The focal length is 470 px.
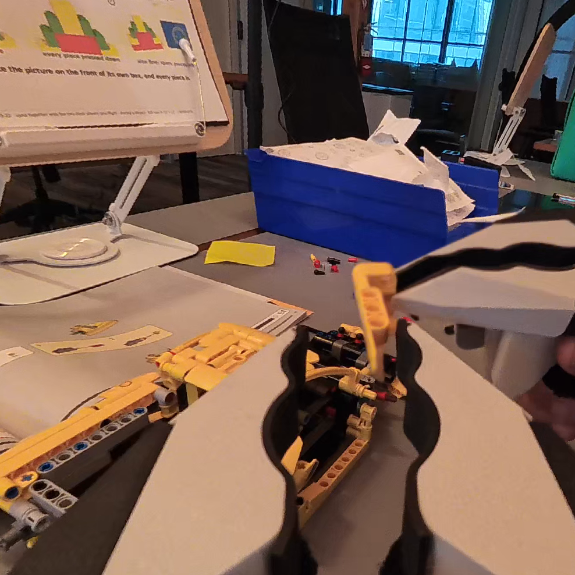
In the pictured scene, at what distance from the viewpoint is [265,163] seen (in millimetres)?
650

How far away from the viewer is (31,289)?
0.481 m

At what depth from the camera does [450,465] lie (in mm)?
76

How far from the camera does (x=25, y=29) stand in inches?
17.39

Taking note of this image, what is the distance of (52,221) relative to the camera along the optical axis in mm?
2533

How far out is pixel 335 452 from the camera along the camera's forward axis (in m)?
0.276

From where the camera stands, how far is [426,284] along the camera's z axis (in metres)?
0.165

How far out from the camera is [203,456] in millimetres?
85
